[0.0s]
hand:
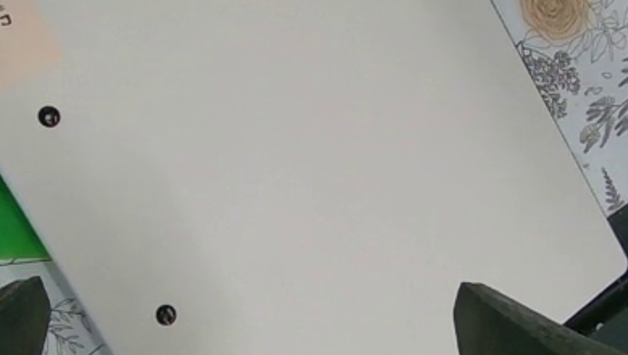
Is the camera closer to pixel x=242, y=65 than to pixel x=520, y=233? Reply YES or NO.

YES

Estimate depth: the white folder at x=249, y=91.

About 11.3in

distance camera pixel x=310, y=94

About 11.8in

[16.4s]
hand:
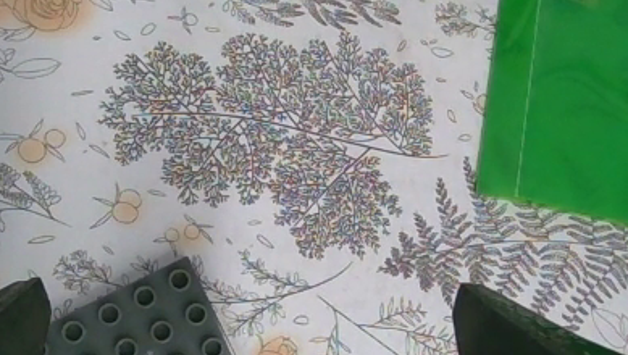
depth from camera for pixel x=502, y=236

About 13.5in

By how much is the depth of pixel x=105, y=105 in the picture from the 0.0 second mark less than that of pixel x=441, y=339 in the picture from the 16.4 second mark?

2.7in

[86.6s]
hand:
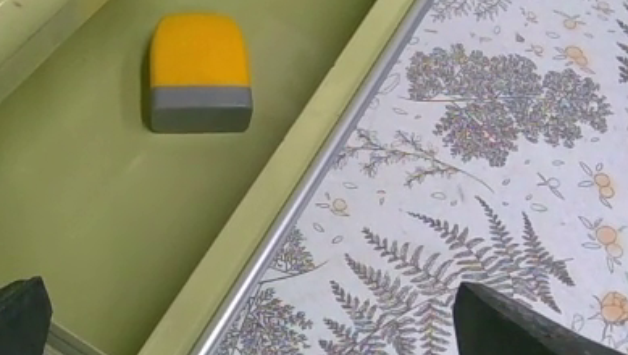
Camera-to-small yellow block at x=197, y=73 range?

About 11.7in

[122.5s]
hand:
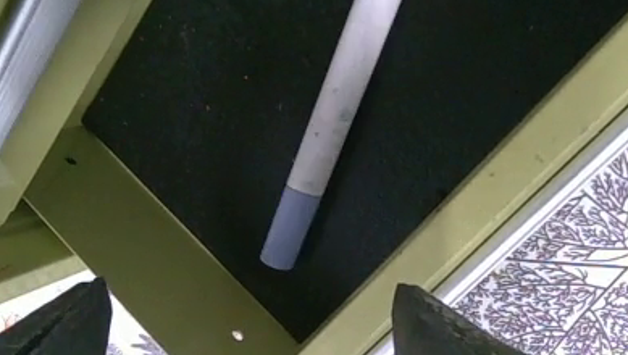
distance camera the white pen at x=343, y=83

About 8.6in

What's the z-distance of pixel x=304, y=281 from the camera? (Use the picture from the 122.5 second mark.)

About 9.9in

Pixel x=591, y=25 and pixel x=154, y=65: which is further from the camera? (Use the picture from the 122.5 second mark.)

Pixel x=154, y=65

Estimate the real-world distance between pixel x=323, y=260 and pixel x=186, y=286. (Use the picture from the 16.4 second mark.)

About 2.6in

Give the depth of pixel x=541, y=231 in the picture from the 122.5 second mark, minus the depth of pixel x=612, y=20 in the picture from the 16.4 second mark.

-5.7in

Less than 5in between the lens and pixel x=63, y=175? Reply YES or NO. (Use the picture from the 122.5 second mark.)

NO

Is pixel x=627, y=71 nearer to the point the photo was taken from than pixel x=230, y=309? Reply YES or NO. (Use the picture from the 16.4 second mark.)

NO

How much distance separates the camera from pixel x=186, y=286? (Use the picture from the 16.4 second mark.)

About 11.3in

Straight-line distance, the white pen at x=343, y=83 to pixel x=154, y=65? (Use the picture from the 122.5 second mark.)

About 3.1in

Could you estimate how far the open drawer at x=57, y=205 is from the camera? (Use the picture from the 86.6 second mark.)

About 10.8in

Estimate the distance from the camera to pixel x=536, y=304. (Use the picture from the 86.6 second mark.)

About 15.1in

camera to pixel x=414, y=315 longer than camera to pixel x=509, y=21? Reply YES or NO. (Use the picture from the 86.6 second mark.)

NO

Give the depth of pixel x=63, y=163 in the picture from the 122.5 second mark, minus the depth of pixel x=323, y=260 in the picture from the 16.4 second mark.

-2.8in

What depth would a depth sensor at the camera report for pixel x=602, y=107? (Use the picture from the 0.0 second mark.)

About 14.4in

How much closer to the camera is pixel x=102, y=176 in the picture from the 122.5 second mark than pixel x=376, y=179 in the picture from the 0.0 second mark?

2.0in

